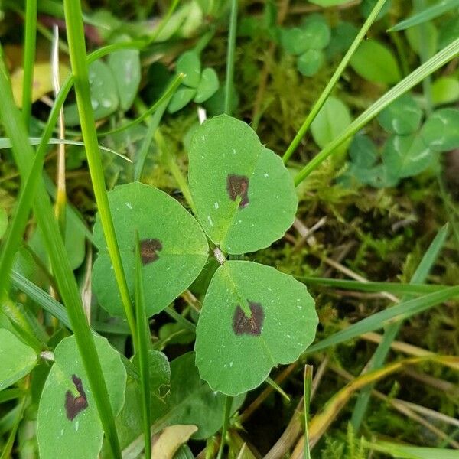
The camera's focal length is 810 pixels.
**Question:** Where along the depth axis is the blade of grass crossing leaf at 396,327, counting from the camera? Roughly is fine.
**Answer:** 14 centimetres

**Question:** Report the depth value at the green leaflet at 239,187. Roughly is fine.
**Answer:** 12 centimetres

